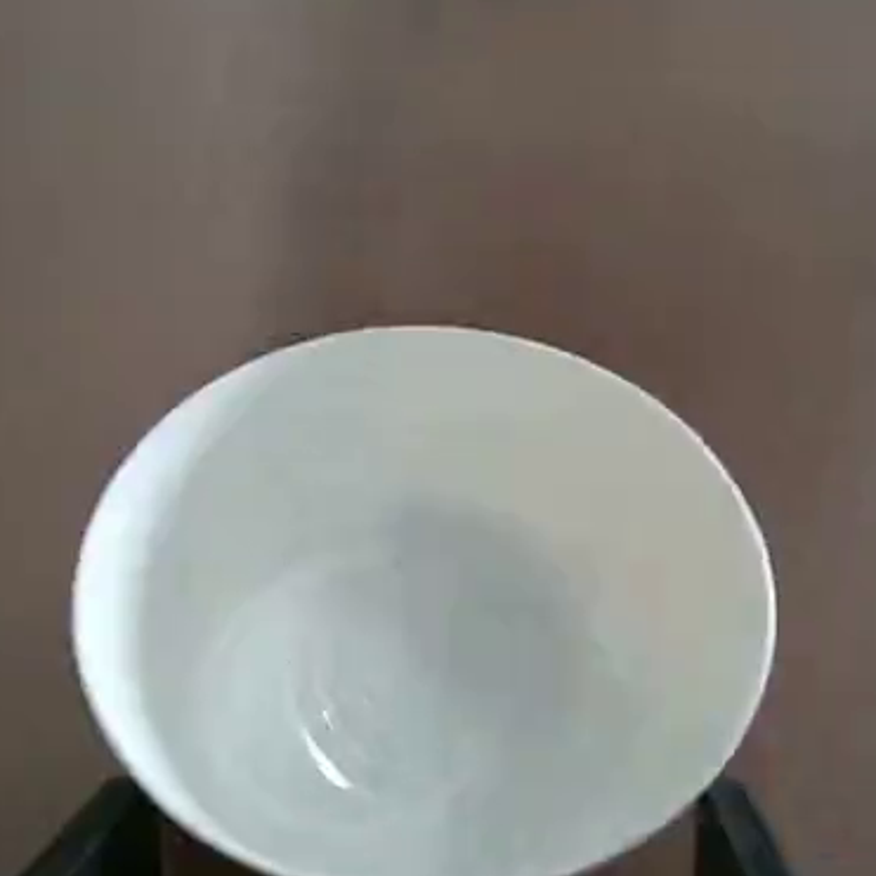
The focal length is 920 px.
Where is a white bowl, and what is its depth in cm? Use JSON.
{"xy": [426, 603], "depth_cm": 18.2}
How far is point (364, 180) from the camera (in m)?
0.312
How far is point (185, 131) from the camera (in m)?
0.322
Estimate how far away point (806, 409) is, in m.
0.257
